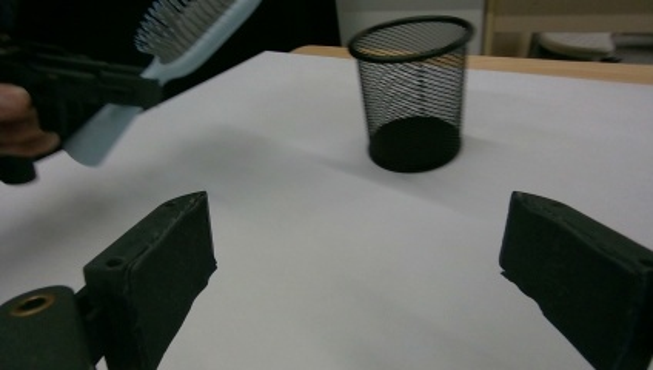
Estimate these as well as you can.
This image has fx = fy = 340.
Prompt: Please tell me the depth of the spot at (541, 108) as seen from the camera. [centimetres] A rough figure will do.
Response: 31 cm

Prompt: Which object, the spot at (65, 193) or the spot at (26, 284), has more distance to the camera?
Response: The spot at (65, 193)

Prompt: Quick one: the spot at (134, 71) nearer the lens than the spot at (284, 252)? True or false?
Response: False

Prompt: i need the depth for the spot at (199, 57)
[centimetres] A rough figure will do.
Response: 25 cm

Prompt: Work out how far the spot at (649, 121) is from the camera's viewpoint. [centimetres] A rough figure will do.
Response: 27 cm

